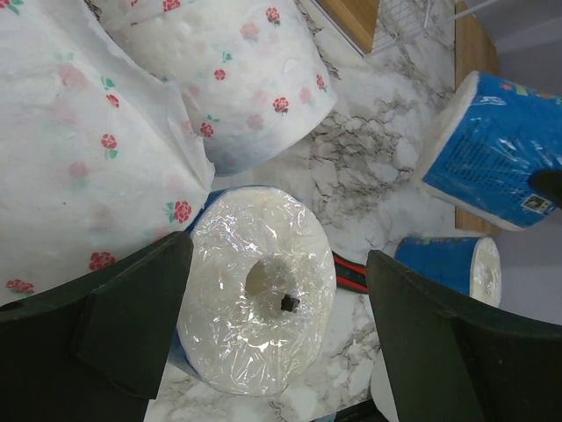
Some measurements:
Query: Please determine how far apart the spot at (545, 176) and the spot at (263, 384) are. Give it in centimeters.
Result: 24.4
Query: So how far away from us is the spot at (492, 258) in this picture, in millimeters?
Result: 443
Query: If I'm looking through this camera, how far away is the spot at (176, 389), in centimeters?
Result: 25.3
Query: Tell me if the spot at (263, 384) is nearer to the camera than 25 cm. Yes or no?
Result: Yes.
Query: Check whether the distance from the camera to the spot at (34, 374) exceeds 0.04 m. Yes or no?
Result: Yes.
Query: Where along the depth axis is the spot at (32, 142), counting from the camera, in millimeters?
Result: 109
